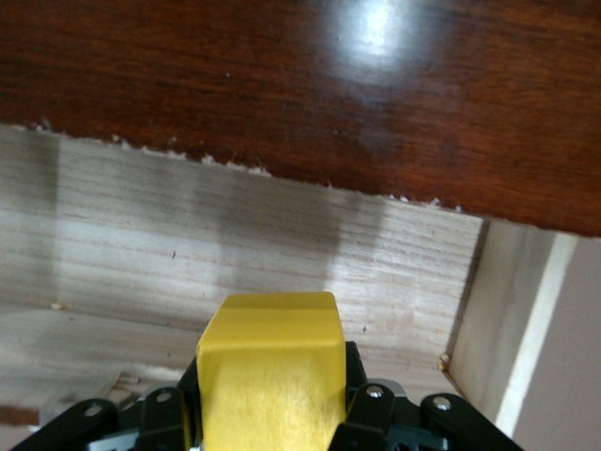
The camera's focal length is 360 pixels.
What's the depth of the block at 270,362 in this frame in mm? Answer in JSON. -> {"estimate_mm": 121}
How far does the spot at pixel 279,299 lie from the point of view of this shot in mm? Answer in JSON. -> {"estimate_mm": 157}
Work out how far the spot at pixel 519,167 is from the camera's viewpoint. I need it in mm. Answer in JSON. -> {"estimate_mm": 112}
is the spot at pixel 163,253 more distant from the lens than the spot at pixel 396,84
Answer in JSON. -> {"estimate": true}
Is the spot at pixel 115,188 farther from the camera than the spot at pixel 39,49, or is it the other way around? Answer in JSON. -> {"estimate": "spot at pixel 115,188"}
How much is the distance from the spot at pixel 115,188 to the block at 270,362 in mm? Answer in JSON. -> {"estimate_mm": 137}
Find the distance between the spot at pixel 202,235 and the camera. I need it in mm. Answer in JSON. -> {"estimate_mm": 203}
